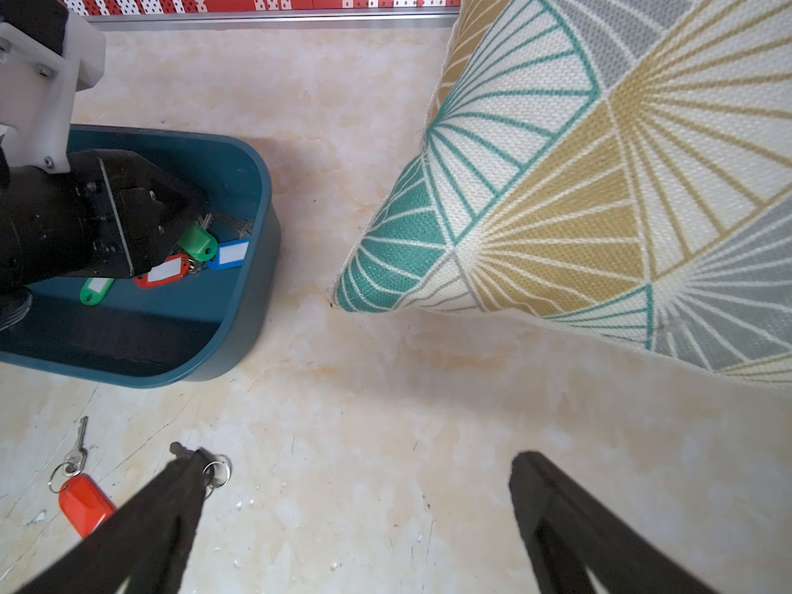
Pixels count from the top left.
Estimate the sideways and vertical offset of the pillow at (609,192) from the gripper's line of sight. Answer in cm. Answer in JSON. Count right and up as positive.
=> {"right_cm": 9.9, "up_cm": 6.2}
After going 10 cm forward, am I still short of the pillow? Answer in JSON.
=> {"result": false}
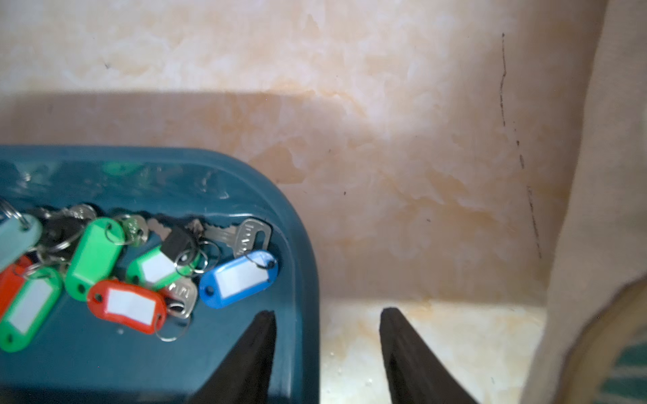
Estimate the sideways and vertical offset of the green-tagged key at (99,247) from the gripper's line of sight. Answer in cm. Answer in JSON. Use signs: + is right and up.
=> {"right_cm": -13.4, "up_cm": 0.4}
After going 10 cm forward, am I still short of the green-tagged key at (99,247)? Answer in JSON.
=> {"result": false}
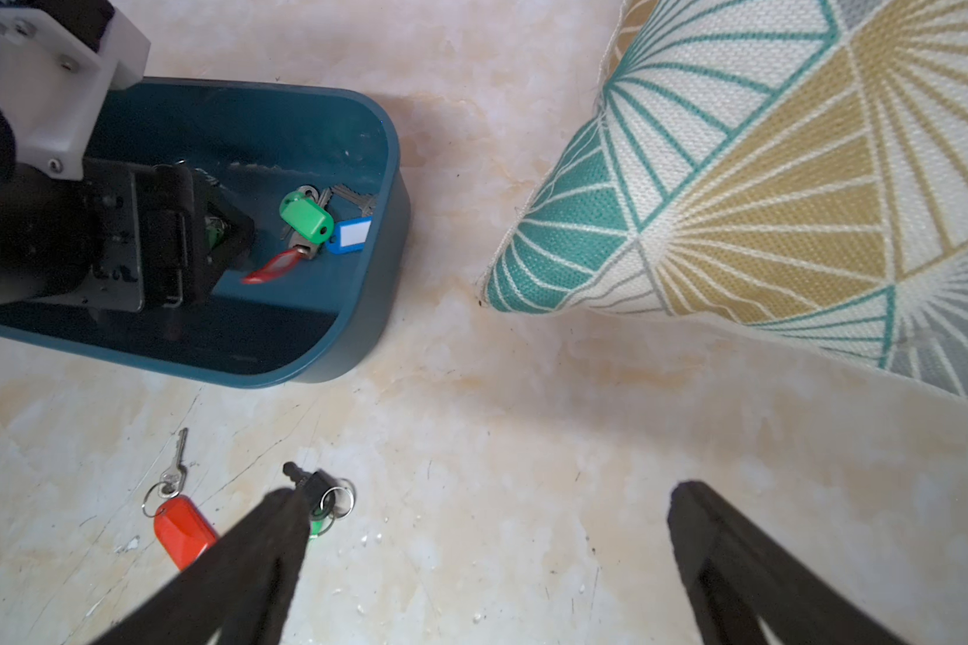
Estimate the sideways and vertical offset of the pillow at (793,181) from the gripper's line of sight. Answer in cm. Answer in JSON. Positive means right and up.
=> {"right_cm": 9.6, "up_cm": 6.2}
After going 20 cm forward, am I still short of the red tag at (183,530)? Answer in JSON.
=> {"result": false}
